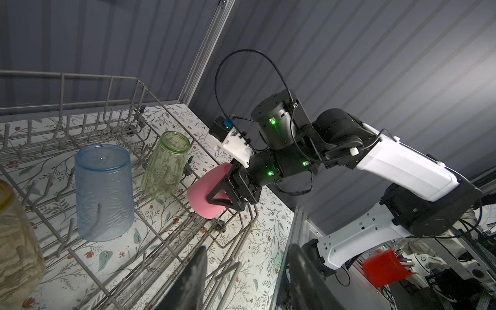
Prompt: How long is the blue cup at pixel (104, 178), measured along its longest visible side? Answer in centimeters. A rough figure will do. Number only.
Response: 15

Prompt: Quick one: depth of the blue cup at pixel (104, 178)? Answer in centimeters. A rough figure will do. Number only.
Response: 25

